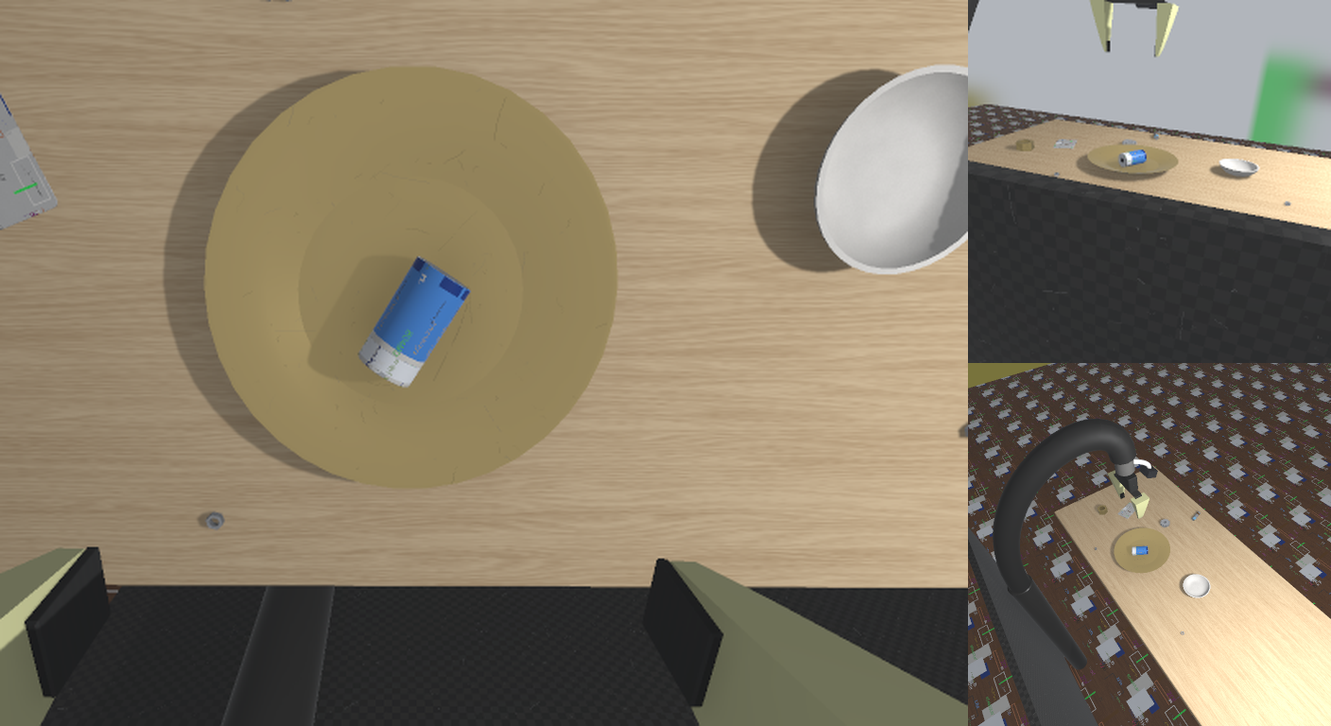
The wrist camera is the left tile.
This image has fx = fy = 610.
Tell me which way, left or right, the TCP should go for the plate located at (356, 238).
left
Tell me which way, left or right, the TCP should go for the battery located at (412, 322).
right
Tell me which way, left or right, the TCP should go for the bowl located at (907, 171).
right
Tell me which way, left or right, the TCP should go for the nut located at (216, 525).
left
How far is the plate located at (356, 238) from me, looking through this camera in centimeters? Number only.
32.6
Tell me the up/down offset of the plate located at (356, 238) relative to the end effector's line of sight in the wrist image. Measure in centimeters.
up 4.5
